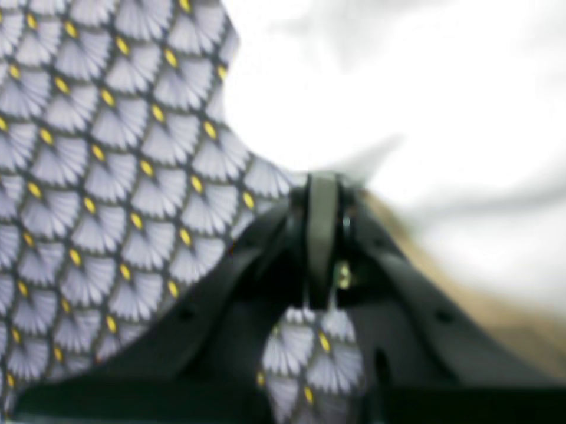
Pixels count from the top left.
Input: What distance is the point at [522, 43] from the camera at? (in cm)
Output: 12.5
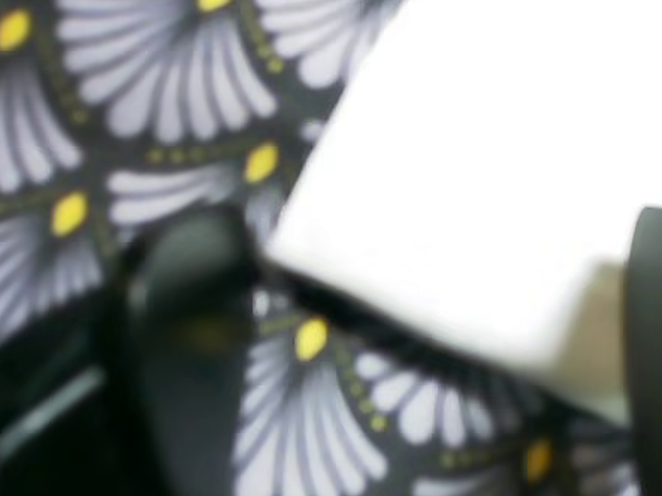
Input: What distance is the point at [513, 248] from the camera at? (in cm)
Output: 12.1
